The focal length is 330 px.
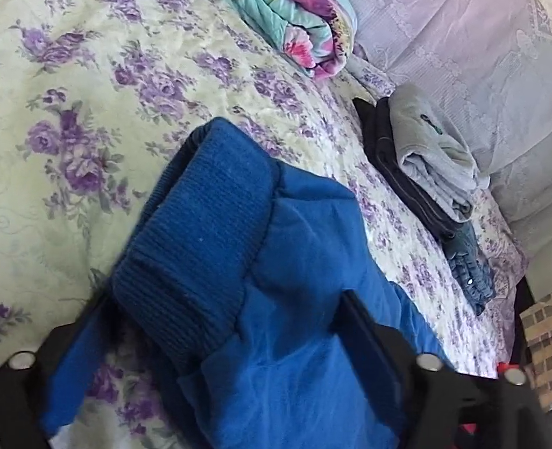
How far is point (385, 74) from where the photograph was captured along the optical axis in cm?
78.8

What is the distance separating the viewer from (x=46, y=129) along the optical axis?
104mm

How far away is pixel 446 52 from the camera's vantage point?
0.716 m

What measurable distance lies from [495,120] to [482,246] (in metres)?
0.357

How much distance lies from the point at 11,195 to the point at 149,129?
9.1 centimetres

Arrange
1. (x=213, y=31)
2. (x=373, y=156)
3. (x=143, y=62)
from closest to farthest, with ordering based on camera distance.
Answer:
(x=143, y=62) < (x=213, y=31) < (x=373, y=156)

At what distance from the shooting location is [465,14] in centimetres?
63.8

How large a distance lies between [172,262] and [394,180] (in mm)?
500

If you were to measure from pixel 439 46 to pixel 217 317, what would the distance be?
92.3 cm

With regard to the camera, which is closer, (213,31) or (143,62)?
(143,62)

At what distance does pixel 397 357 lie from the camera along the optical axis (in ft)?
0.264

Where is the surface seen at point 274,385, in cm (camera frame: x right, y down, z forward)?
(0.1, 5.0, 9.5)

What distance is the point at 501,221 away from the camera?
934 mm

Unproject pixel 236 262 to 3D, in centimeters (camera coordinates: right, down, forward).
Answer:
(-1.1, 1.1, 9.2)

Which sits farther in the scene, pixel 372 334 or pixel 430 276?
pixel 430 276

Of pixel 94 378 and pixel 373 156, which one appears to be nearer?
pixel 94 378

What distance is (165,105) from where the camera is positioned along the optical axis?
0.184 metres

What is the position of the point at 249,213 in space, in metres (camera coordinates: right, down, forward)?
(-0.008, -0.004, 0.104)

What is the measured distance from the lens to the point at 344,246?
0.424ft

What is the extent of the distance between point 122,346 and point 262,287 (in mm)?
51

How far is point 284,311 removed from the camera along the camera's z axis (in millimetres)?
99

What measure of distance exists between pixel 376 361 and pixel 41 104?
0.157 metres

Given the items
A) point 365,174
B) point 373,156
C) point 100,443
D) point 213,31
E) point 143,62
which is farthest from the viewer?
point 373,156
